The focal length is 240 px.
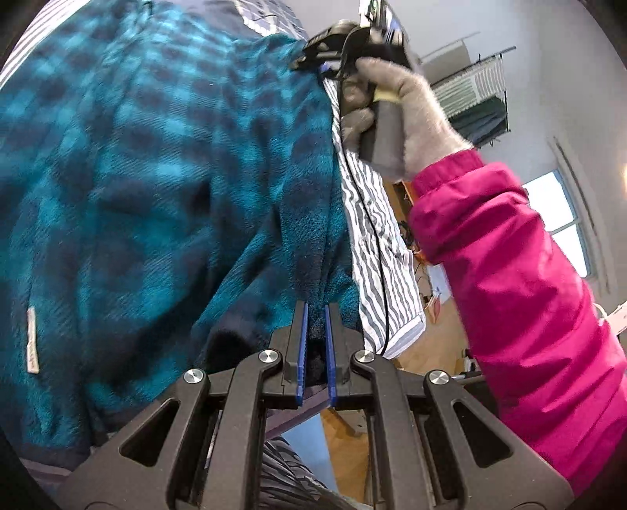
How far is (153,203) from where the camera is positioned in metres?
0.117

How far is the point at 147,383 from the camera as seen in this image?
88 millimetres

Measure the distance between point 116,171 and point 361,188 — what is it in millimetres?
384

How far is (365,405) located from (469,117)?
2.697 m

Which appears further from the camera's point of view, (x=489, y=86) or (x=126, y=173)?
(x=489, y=86)

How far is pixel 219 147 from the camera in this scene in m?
0.173

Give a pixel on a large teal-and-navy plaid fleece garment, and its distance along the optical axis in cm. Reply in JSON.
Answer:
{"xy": [156, 176], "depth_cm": 12.1}

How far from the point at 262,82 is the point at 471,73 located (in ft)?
7.339

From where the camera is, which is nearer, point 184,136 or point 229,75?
point 184,136

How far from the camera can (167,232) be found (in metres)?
0.123

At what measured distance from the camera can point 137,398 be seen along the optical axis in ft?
0.264

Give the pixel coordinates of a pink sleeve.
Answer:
[509, 283]

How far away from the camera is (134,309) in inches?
3.73

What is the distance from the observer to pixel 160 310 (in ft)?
0.347

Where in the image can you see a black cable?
(376, 236)

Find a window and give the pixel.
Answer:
(564,219)

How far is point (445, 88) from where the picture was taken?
153.4cm

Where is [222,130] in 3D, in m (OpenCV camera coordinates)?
(-0.081, -0.105, 0.182)

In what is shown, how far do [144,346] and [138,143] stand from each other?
0.406ft

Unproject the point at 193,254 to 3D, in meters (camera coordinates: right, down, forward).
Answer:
(-0.073, 0.003, 0.131)

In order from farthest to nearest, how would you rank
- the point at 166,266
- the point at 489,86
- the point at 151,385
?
the point at 489,86, the point at 166,266, the point at 151,385

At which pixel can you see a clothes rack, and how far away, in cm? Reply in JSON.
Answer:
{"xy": [477, 102], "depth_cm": 164.6}
